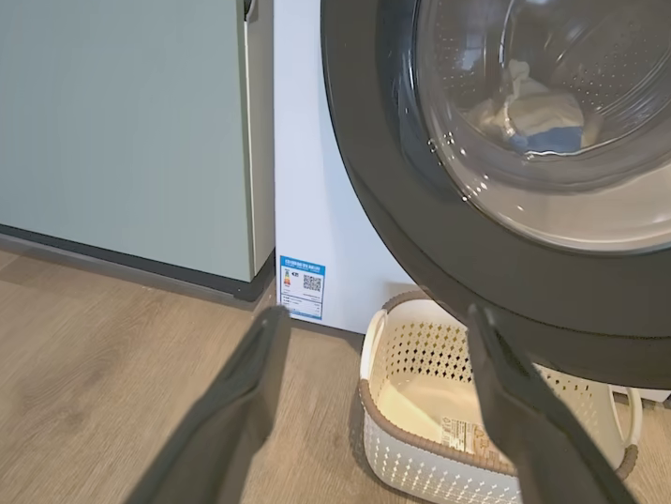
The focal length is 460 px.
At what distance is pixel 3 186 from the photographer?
28.73 inches

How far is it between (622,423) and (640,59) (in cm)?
40.3

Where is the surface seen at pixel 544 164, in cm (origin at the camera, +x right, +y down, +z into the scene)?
(22.3, -9.3, 47.4)

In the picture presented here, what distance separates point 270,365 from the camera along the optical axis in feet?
0.294

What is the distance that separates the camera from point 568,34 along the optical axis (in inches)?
16.04

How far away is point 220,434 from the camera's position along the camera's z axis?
7.5 cm

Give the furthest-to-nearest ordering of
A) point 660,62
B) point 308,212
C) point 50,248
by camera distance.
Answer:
point 50,248 > point 308,212 > point 660,62

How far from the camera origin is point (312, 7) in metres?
0.457

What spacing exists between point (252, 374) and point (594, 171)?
49.0 cm

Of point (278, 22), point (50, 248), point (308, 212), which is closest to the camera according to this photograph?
point (278, 22)

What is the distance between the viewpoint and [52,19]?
0.540m

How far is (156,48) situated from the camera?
0.524 metres

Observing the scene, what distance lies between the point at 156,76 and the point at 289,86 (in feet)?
0.523

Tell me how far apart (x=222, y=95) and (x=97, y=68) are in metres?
0.157

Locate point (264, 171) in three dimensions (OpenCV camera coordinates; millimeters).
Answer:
(-90, -103, 603)

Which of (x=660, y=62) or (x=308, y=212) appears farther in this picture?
(x=308, y=212)

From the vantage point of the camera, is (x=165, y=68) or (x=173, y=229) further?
(x=173, y=229)

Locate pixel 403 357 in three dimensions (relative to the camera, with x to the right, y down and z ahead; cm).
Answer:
(9.6, 14.9, 64.3)

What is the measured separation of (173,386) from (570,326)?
0.526 m

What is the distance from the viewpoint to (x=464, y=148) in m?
0.478

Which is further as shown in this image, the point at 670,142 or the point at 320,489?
the point at 320,489

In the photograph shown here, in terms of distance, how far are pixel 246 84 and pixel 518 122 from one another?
30.2 cm

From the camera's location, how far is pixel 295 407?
0.633 metres
